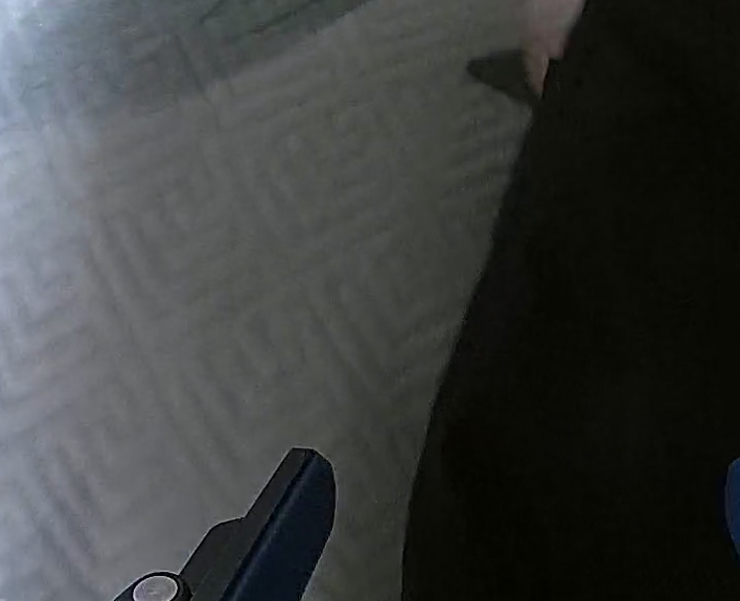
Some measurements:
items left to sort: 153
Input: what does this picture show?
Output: it's a close, dim view of a pale patterned surface with a large black shape next to it and a dark blue and black gripper jaw in front.
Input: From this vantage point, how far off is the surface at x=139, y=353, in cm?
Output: The camera is separated from the surface at x=139, y=353 by 17.9 cm.
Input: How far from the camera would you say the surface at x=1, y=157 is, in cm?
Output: The camera sees the surface at x=1, y=157 at a depth of 17.6 cm.
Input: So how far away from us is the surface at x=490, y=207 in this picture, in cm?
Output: From the lens, the surface at x=490, y=207 is about 21.3 cm away.
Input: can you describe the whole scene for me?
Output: a pale grey surface with a maze-like geometric pattern fills the left and middle, brighter toward the left edge. a big, very dark shape covers the right side, with a bit of skin showing near the top beside it. parts of the gripper poke in at the bottom and right edge.
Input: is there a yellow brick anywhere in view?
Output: no, i don't see one
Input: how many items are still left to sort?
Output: 153 items
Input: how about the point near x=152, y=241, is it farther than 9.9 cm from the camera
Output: Yes.
